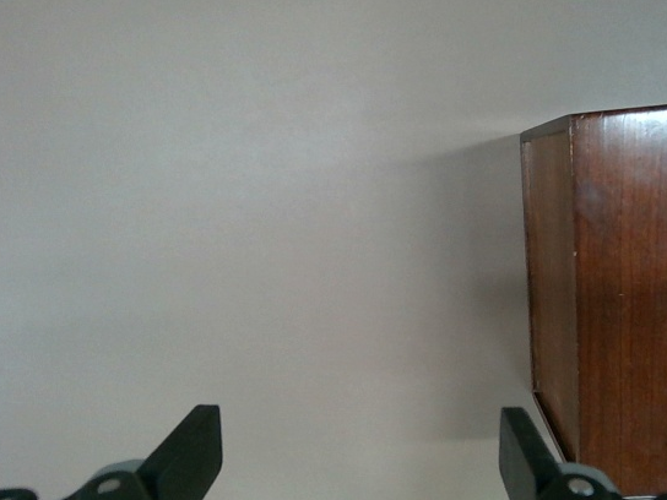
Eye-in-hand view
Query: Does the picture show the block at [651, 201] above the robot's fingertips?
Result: yep
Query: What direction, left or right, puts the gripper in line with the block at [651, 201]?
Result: right
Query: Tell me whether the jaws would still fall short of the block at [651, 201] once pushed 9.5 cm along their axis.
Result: yep
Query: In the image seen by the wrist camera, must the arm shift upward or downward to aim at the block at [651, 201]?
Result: up
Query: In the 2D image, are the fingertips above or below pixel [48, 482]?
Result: above
